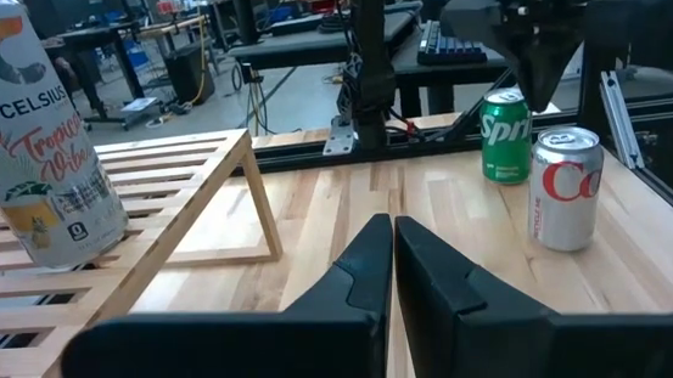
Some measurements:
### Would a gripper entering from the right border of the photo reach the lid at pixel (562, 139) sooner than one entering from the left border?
Yes

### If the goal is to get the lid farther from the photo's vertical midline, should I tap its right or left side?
Left

